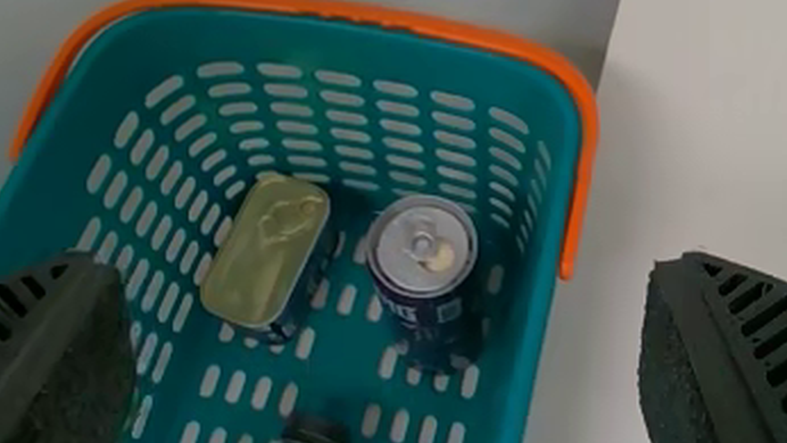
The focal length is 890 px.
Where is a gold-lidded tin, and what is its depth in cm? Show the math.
Pixel: (260, 280)
Opposite edges: (240, 327), (306, 182)
Span in the image = √((306 − 240)² + (327 − 182)²) = 159 px
Real span ≈ 10.5 cm
Depth = focal length × real span ÷ span in the image = 890 × 10.5 ÷ 159 = 58.8 cm
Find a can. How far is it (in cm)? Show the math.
Pixel: (424, 235)
Opposite edges: (376, 284), (467, 281)
Span in the image = √((467 − 376)² + (284 − 281)²) = 91 px
Real span ≈ 4.4 cm
Depth = focal length × real span ÷ span in the image = 890 × 4.4 ÷ 91 = 43.0 cm
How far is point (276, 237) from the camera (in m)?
0.565
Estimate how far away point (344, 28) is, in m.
0.477
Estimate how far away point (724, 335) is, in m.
0.100
